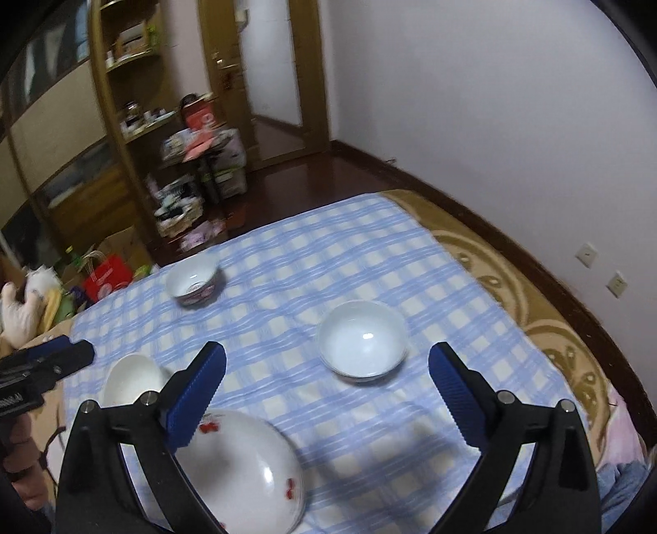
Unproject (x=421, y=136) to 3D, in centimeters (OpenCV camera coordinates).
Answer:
(54.4, -78.8, 125.1)

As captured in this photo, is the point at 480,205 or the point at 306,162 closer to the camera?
the point at 480,205

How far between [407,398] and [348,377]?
8.6 cm

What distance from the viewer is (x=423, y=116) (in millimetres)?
1158

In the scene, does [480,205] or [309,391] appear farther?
[480,205]

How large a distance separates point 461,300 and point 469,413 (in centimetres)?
34.3

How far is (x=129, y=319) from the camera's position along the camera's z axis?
408 millimetres

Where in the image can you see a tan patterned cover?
(546,329)

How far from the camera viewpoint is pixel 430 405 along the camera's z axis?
0.265 metres

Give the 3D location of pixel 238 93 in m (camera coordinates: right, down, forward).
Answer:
(-0.652, -1.305, 1.418)

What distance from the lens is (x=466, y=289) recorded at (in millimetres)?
381

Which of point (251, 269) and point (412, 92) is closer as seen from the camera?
point (251, 269)

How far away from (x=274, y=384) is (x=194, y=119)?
170.4cm

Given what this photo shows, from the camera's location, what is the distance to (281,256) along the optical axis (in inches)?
18.74

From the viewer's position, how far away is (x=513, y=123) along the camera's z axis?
0.724 meters

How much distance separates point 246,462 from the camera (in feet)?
0.759

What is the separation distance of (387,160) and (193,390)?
182.3cm

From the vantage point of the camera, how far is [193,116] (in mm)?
1252
